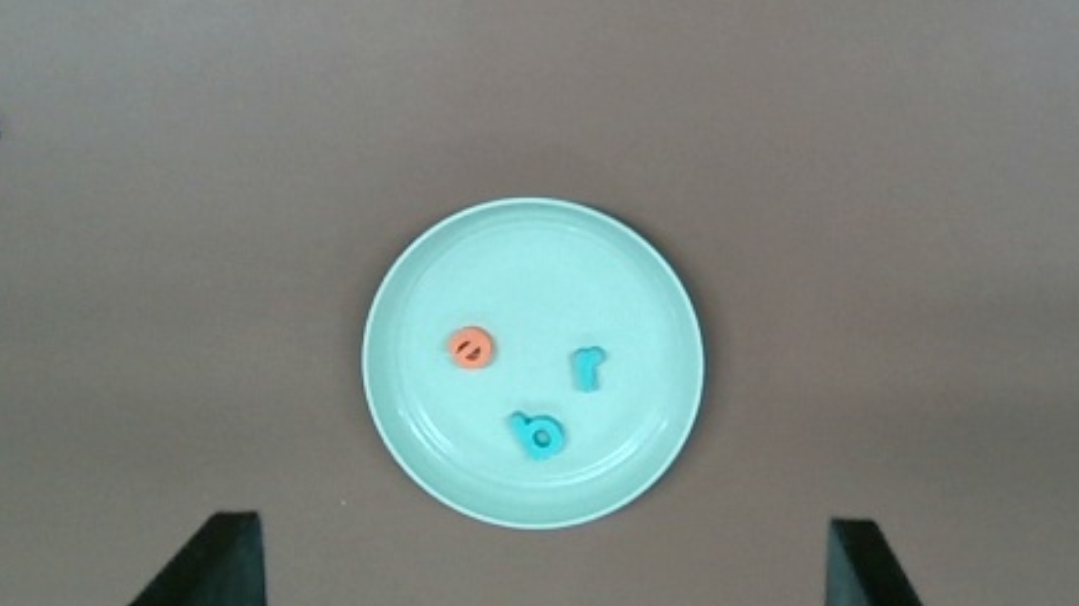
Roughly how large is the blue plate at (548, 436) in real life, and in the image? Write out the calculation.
Real size ≈ 19.8 cm
Opposite edges: (362, 363), (701, 363)
Size in the image = 701 - 362 = 339 px
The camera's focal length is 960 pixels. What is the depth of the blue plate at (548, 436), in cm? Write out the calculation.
Depth = focal length * real size / size in the image = 960 * 19.8 / 339 = 56.1 cm
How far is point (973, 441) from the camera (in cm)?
57.1
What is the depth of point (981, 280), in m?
0.56
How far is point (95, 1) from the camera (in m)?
0.57
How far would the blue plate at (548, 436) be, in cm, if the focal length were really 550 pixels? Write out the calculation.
Depth = focal length * real size / size in the image = 550 * 19.8 / 339 = 32.1 cm
